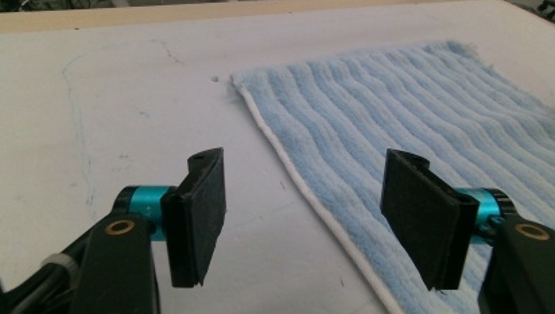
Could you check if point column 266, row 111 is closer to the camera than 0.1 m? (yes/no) no
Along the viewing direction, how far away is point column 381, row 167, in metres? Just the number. 0.181
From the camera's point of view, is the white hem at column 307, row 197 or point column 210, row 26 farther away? point column 210, row 26
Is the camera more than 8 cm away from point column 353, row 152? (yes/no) yes
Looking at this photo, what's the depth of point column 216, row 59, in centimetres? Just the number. 22.9
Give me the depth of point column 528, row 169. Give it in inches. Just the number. 8.0
